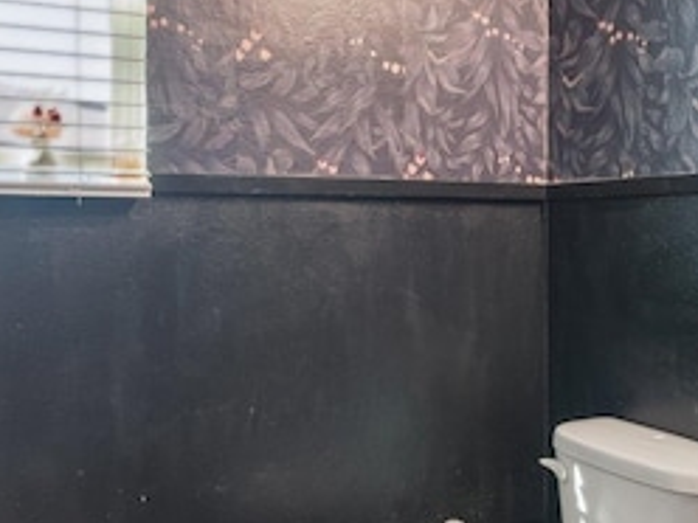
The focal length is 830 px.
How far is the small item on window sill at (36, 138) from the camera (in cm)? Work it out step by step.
Opposite edges: (38, 101), (38, 168)
Actual size ≈ 12.9 cm
Size in the image = 168 − 101 = 67 px
Distance from the camera = focal length × actual size / size in the image = 830 × 12.9 / 67 = 159.8 cm
